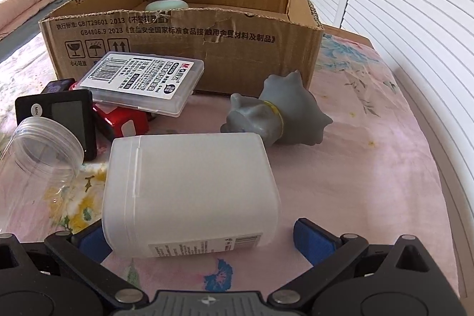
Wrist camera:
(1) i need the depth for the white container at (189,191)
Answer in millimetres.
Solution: Approximately 120 mm
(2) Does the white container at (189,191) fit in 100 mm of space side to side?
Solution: Yep
